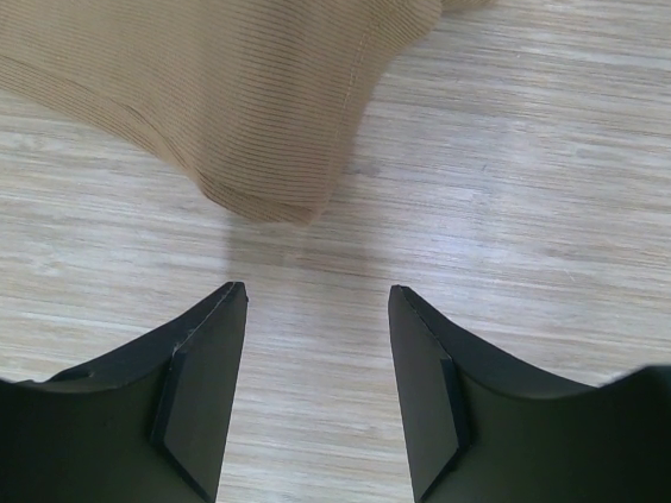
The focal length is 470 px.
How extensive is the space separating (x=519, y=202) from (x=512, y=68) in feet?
0.164

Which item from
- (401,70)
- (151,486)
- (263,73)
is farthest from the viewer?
(401,70)

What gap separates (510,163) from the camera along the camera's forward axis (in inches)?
7.01

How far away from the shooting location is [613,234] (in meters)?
0.185

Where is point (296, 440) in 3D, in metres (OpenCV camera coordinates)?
(-0.017, 0.084, 0.208)

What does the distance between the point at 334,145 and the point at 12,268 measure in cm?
14.4

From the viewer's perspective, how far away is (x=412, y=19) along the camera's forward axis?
0.486ft

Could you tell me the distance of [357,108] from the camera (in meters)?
0.162

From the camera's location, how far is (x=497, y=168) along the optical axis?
0.586 ft

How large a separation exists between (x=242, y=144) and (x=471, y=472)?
0.385 ft

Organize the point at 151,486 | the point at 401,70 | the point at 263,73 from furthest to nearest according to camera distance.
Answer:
the point at 401,70
the point at 263,73
the point at 151,486

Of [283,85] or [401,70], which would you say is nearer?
[283,85]

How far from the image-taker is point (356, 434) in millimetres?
207

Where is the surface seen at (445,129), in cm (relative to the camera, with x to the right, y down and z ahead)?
(4.1, -4.6, 17.5)

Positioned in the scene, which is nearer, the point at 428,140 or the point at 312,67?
the point at 312,67

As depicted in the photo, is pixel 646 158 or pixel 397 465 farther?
pixel 397 465

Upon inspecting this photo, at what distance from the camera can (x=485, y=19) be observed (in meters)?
0.165

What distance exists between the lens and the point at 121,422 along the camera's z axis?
2.39 inches

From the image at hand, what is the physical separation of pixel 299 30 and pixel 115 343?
14.6cm

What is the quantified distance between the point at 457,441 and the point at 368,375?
0.413 feet

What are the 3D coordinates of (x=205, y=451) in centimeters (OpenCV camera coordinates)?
(-2.9, 4.4, 10.4)

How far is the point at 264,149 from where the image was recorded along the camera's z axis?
0.153m

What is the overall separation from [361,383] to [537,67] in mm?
142
